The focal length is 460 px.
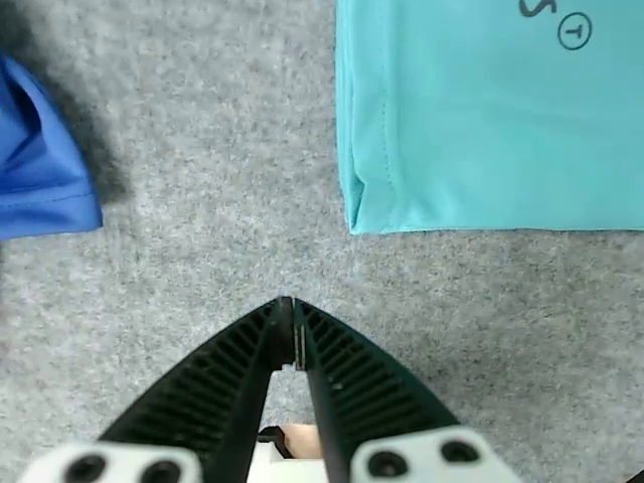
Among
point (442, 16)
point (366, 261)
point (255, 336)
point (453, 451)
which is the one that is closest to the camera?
point (453, 451)

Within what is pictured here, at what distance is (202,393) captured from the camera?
0.09 metres

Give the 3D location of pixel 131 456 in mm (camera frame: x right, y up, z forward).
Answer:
(-28, -35, 73)

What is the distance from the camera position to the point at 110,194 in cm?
18.1

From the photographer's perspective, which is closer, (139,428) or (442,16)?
(139,428)

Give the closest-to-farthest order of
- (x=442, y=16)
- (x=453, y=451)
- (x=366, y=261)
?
(x=453, y=451)
(x=442, y=16)
(x=366, y=261)

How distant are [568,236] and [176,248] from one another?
16.1 cm

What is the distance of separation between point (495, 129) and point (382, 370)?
0.349ft

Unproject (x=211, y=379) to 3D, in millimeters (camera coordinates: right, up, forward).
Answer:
(-20, -30, 95)

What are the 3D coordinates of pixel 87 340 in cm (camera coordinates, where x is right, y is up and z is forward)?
(-10.0, -4.7, 20.8)

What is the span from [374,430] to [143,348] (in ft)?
0.51

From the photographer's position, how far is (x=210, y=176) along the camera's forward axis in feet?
0.58

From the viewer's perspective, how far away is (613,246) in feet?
0.62

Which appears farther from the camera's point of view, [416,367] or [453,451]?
[416,367]

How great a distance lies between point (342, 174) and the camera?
17.3 cm

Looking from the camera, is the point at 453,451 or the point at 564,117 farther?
the point at 564,117

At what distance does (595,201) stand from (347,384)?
13.7 centimetres

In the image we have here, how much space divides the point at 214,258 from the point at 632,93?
0.547 feet

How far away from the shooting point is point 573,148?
0.548 ft

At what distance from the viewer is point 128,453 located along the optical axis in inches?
2.93

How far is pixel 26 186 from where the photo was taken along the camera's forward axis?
0.552ft

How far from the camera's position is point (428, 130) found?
0.16 meters

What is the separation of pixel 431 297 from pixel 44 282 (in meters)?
0.17
